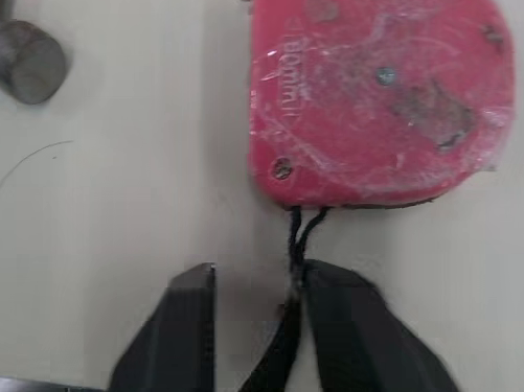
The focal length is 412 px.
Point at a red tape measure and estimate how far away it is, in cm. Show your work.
Position in the image: (374, 92)
Endpoints: (250, 97), (515, 97)
Size in the image = 515 - 250 = 265 px
Actual size ≈ 5.6 cm
Distance = focal length × actual size / size in the image = 412 × 5.6 / 265 = 8.7 cm
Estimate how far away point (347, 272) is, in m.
0.087
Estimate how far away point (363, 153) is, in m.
0.088
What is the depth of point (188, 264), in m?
0.108
